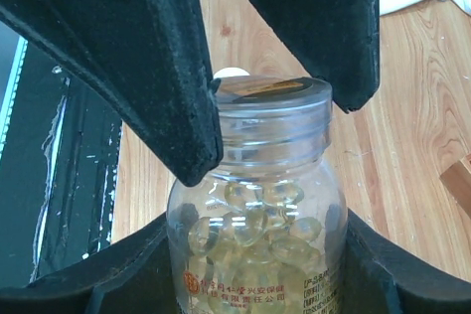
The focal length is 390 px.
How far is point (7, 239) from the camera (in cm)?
35.8
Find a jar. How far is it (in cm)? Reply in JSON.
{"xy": [256, 232], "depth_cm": 9.0}
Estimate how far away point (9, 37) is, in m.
0.450
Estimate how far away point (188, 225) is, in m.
0.093
